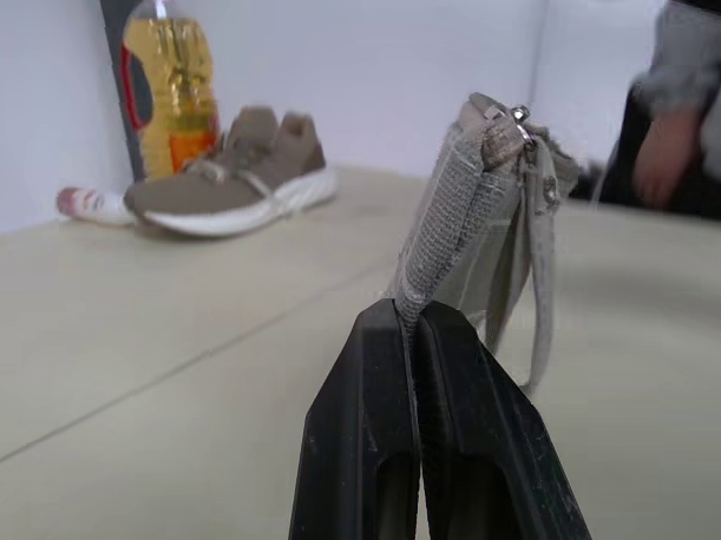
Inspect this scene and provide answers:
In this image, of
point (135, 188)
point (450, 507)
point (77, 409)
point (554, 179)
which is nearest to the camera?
point (450, 507)

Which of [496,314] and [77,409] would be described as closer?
[496,314]

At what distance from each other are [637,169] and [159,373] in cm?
81.2

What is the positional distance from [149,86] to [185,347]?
370 millimetres

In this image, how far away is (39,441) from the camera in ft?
0.71

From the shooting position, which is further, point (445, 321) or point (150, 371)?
point (150, 371)

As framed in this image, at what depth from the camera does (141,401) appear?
0.795 ft

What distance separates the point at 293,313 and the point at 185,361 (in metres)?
0.08

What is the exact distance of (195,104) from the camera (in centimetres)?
53.3

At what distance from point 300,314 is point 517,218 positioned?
0.813 ft

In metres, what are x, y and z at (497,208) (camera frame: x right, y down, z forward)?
(0.025, -0.011, 0.085)

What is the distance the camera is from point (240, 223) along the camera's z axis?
0.47 metres

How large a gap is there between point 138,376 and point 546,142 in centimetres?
25.1

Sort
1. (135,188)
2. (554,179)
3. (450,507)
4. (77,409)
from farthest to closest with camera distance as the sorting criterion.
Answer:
(135,188)
(77,409)
(554,179)
(450,507)

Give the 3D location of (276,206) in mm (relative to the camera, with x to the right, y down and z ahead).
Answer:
(-91, -69, 513)

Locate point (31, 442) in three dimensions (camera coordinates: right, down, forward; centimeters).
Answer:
(-15.3, 8.1, 21.5)

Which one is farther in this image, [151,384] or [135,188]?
[135,188]

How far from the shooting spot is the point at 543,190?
0.294ft

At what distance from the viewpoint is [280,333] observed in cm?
30.4

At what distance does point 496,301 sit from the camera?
0.11 m

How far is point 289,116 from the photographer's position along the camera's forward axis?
58.9cm

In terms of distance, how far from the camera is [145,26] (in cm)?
50.5
